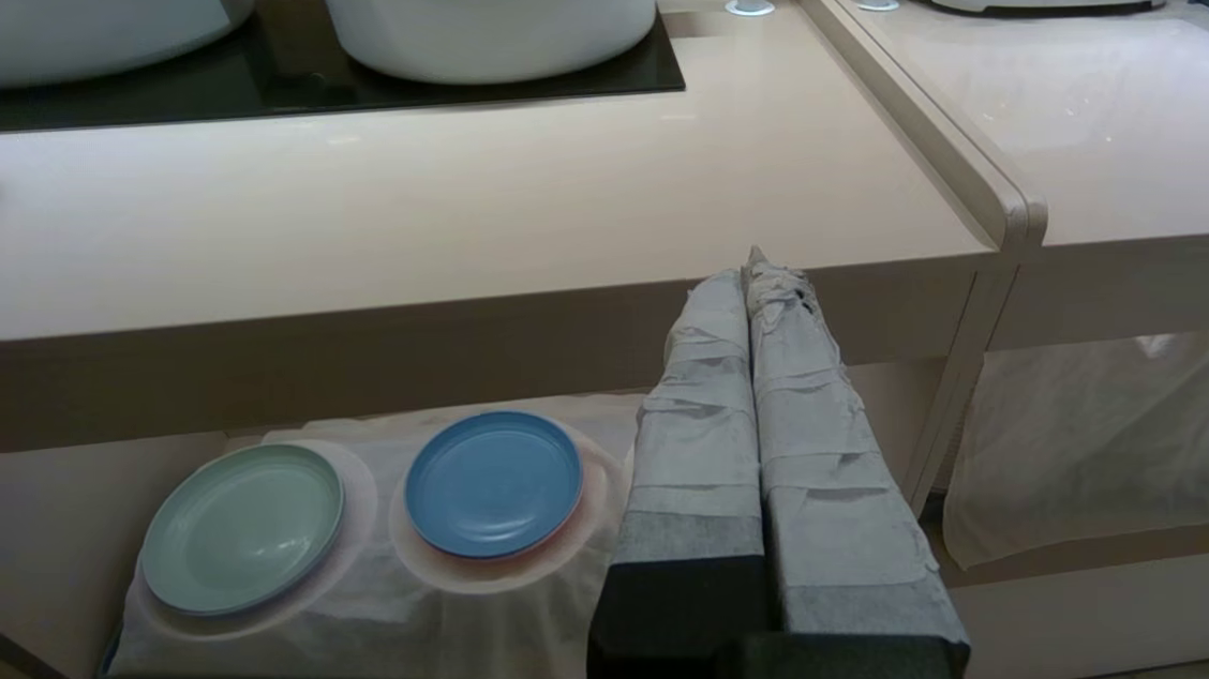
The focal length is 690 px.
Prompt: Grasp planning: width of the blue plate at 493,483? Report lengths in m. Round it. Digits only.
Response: 0.19

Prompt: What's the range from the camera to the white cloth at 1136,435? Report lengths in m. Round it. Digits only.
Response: 0.77

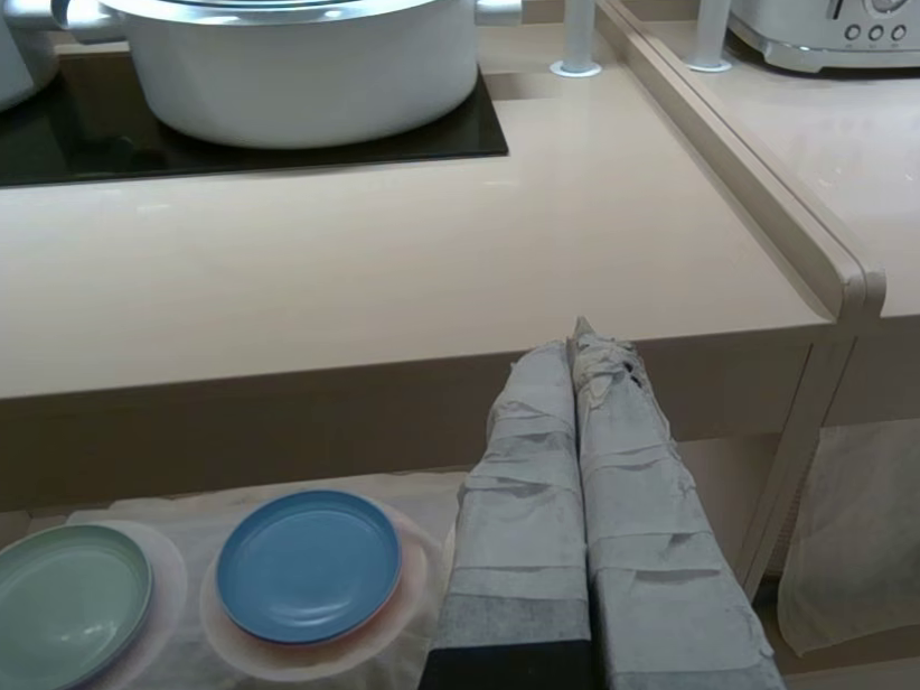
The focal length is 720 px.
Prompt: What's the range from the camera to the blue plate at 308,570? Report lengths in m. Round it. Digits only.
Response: 0.77

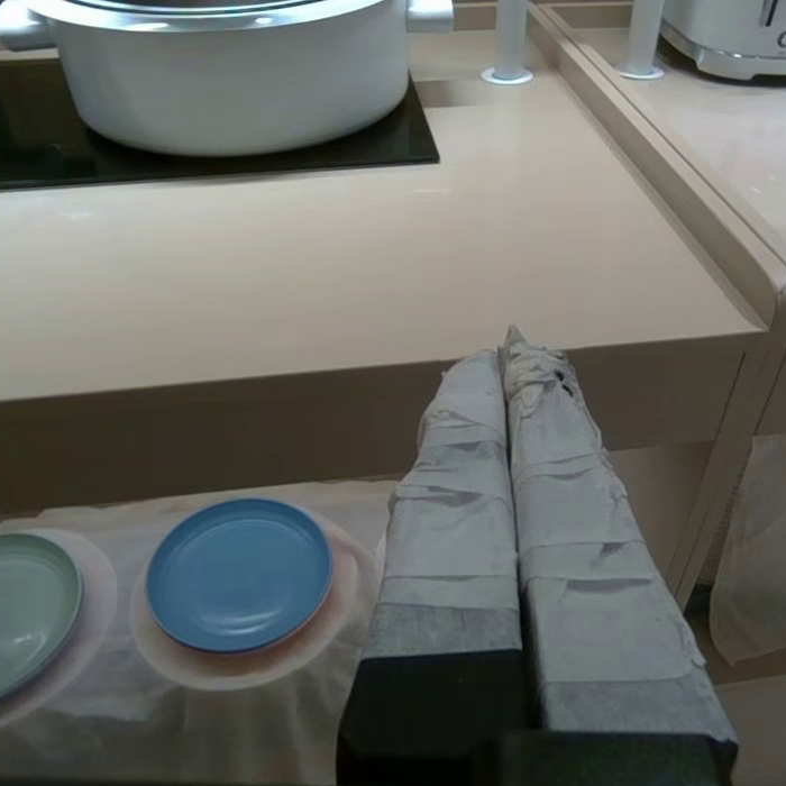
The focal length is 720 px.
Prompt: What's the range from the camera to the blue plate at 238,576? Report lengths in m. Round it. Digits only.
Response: 0.77

